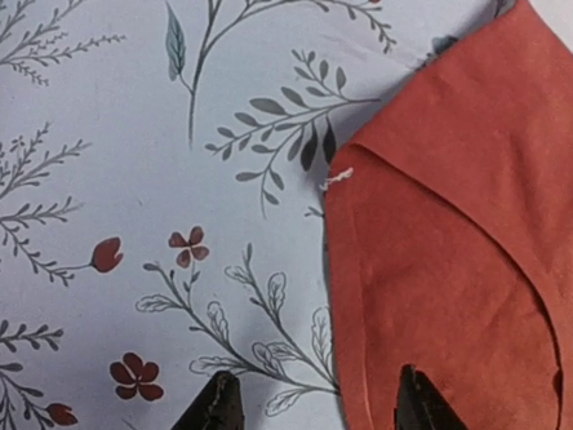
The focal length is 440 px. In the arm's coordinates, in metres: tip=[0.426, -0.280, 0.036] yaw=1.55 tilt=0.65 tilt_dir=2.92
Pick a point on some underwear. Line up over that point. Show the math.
Underwear: pixel (527, 252)
Going straight down, the gripper lands at: (304, 358)
Offset right in the image ≈ 0.078 m
Offset up in the image ≈ 0.031 m
Image right, in the arm's axes = (cos(yaw), sin(yaw)) = (cos(1.55), sin(1.55)) = (0.021, 1.000)
Image up, in the arm's axes = (-sin(yaw), cos(yaw)) = (-1.000, 0.021)
Move = offset right · image right + offset up · image up = 0.078 · (0.021, 1.000) + 0.031 · (-1.000, 0.021) = (-0.029, 0.079) m
New position = tip + move = (0.426, -0.280) + (-0.029, 0.079) = (0.397, -0.201) m
Distance to move = √((-0.029)² + 0.079²) = 0.084 m
Lined up to begin with (within 0.02 m)? 0.084 ≥ 0.02, so no
